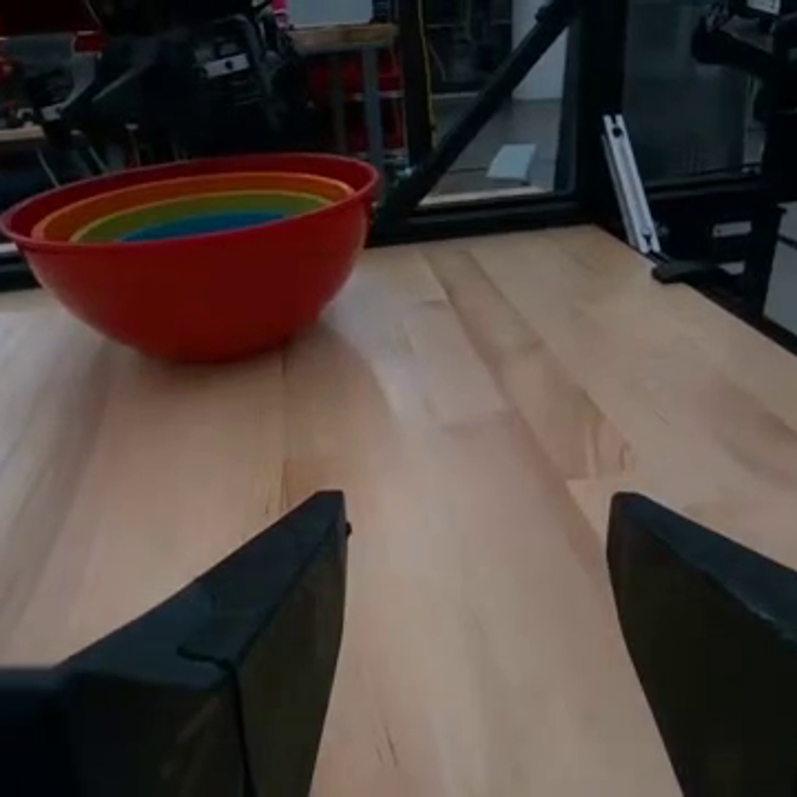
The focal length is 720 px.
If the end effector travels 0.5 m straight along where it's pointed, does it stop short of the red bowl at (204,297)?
no

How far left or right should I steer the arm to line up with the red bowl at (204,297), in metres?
0.149 to the left

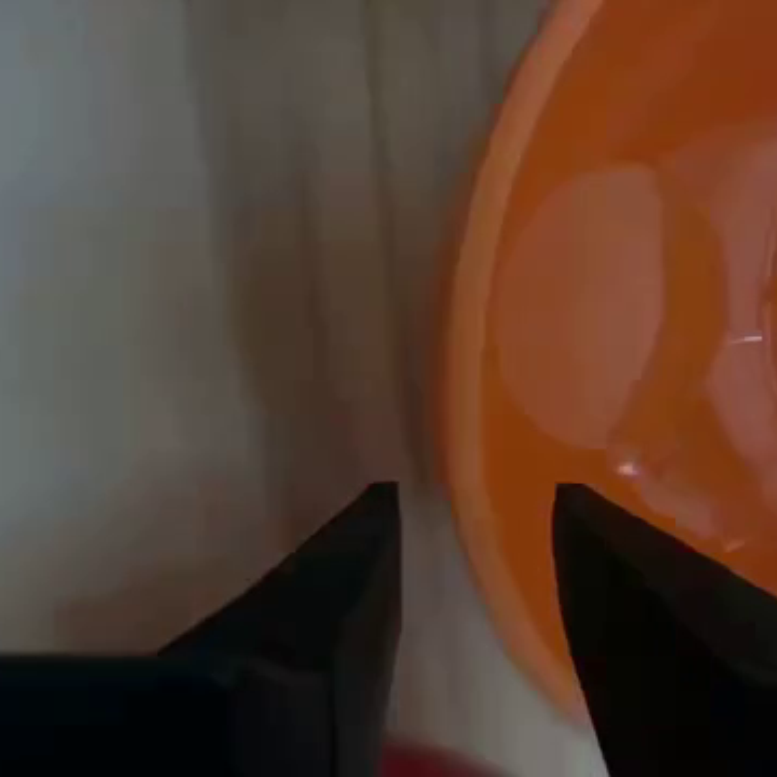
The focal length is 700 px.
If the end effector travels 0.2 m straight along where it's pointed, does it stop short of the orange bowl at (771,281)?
no

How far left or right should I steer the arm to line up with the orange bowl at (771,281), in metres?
0.108 to the right

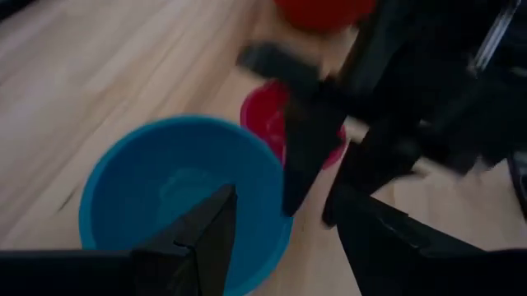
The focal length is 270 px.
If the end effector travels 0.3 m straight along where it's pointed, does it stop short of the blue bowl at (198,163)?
no

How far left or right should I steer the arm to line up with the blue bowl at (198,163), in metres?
0.074 to the left

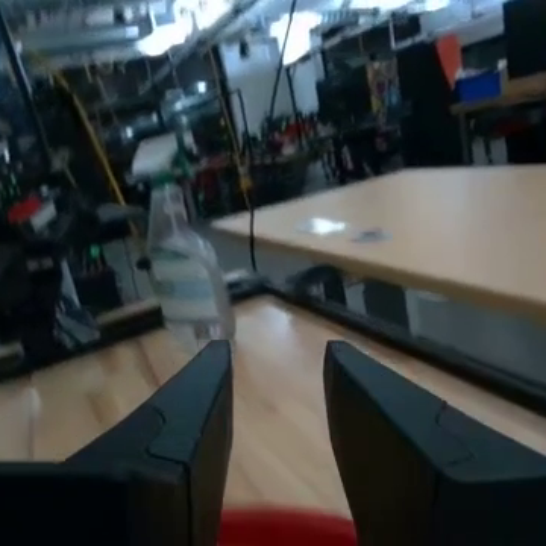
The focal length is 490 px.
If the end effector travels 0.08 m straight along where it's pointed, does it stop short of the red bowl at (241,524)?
no

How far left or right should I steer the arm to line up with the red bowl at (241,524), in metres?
0.004 to the left

